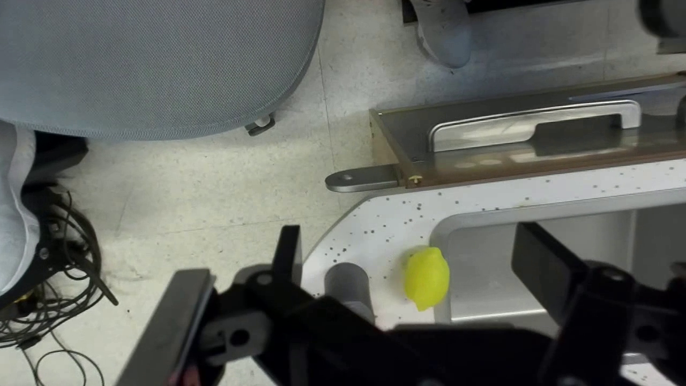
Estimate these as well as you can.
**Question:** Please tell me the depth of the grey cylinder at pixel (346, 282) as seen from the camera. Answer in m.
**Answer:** about 0.342 metres

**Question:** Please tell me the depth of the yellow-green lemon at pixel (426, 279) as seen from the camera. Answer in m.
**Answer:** about 0.334 metres

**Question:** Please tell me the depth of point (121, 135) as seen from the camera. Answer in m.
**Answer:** about 0.412 metres

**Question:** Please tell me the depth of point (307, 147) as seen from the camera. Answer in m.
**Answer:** about 0.909 metres

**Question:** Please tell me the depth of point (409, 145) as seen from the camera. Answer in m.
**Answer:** about 0.506 metres

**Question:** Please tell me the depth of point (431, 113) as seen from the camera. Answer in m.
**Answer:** about 0.753 metres

